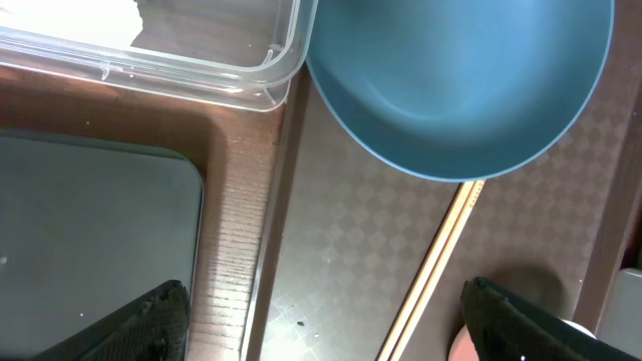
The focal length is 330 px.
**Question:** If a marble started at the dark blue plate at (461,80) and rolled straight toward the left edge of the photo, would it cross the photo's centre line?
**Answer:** yes

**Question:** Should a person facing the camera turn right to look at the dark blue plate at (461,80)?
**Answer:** no

